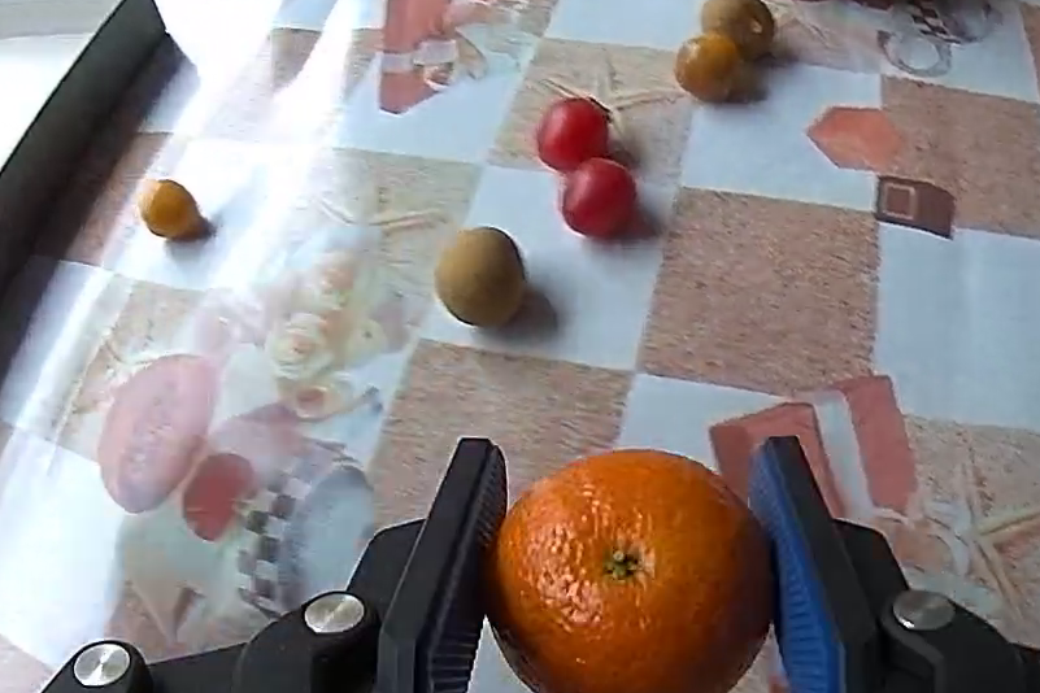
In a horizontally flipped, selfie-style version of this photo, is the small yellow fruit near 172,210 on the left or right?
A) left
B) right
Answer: B
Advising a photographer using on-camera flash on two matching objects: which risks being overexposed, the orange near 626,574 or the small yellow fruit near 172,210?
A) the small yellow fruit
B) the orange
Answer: B
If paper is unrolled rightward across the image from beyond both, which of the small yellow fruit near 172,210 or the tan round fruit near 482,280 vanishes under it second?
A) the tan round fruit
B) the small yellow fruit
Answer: A
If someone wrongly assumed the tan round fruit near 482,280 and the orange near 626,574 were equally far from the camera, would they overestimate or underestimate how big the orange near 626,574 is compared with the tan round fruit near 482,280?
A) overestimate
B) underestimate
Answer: A
